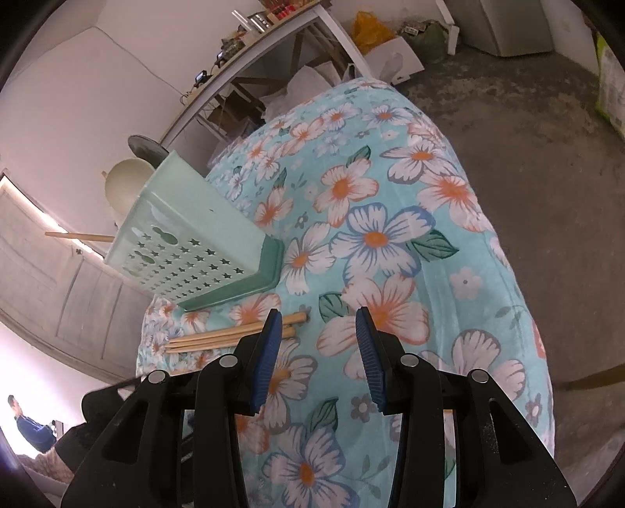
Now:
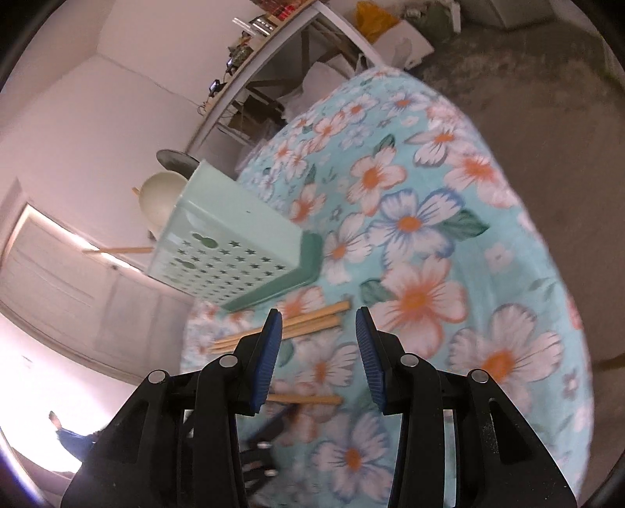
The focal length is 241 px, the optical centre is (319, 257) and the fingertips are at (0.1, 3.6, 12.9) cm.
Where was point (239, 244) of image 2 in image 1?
[199, 243]
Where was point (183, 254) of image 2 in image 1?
[143, 248]
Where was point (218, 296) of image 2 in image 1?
[175, 293]
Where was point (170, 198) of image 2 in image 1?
[134, 187]
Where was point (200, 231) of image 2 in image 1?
[162, 225]
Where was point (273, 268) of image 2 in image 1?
[232, 271]
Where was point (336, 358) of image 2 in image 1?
[290, 370]
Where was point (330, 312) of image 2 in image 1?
[286, 322]
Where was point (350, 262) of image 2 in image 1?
[311, 273]
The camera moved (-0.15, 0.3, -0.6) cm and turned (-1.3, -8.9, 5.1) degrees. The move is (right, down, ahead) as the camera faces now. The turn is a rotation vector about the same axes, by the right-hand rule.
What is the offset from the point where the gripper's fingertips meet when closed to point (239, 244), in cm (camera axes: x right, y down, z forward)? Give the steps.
Same point in image 1: (199, 243)
Lens distortion: small
With the camera's turn undone = (199, 243) rotated by (1.3, 8.9, -5.1) degrees = (242, 247)
Parallax in x = 242 - 239 = 3 px, too small to triangulate
Estimated depth ≈ 19.1 cm
Right of the camera ≈ -6.6 cm
Down from the camera ≈ -1.0 cm
Offset = (right, down, depth) - fingertips = (-6.6, -1.0, 19.1) - (0.1, 3.6, 12.9) = (-6.7, -4.6, 6.2) cm
Between the fingers? no
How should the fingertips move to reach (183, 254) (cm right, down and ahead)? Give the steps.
Same point in image 1: (143, 248)
Lens distortion: too large to triangulate
Estimated depth ≈ 20.7 cm
Right of the camera ≈ -13.2 cm
Down from the camera ≈ -0.2 cm
Offset = (right, down, depth) - fingertips = (-13.2, -0.2, 20.7) - (0.1, 3.6, 12.9) = (-13.3, -3.8, 7.8) cm
Between the fingers? no
